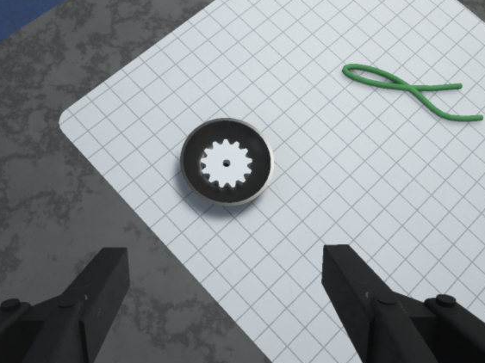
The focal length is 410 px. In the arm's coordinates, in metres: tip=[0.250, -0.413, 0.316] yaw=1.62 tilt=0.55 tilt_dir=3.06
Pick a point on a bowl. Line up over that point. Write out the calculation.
Bowl: pixel (233, 135)
Spot straight below the gripper: (204, 297)
Gap right in the picture ≈ 0.028 m
Gap up in the picture ≈ 0.159 m
Picture right, in the arm's axes = (cos(yaw), sin(yaw)) = (cos(1.62), sin(1.62)) = (-0.049, 0.999)
Picture up, in the arm's axes = (-sin(yaw), cos(yaw)) = (-0.999, -0.049)
Move = gap right × picture right + gap up × picture up = 0.028 × (-0.049, 0.999) + 0.159 × (-0.999, -0.049) = (-0.160, 0.020) m
Goal = tip + move = (0.250, -0.413) + (-0.160, 0.020) = (0.090, -0.393) m
Length of the move = √((-0.160)² + 0.020²) = 0.161 m
Lined up before moving (within 0.02 m)? 0.161 ≥ 0.02, so no
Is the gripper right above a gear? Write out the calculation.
Gear: pixel (224, 172)
Spot straight below the gripper: (204, 297)
Gap right in the picture ≈ 0.018 m
Gap up in the picture ≈ 0.117 m
Picture right, in the arm's axes = (cos(yaw), sin(yaw)) = (cos(1.62), sin(1.62)) = (-0.049, 0.999)
Picture up, in the arm's axes = (-sin(yaw), cos(yaw)) = (-0.999, -0.049)
Move = gap right × picture right + gap up × picture up = 0.018 × (-0.049, 0.999) + 0.117 × (-0.999, -0.049) = (-0.118, 0.012) m
Goal = tip + move = (0.250, -0.413) + (-0.118, 0.012) = (0.132, -0.401) m
Length of the move = √((-0.118)² + 0.012²) = 0.119 m
Lined up (within 0.02 m)? 0.119 ≥ 0.02, so no
